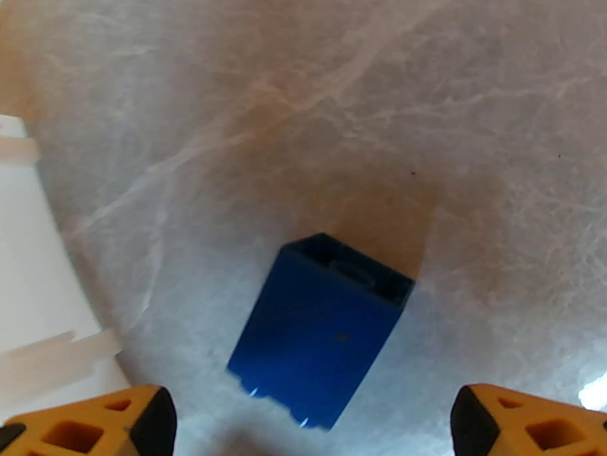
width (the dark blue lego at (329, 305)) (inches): 1.2
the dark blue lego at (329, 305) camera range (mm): 96
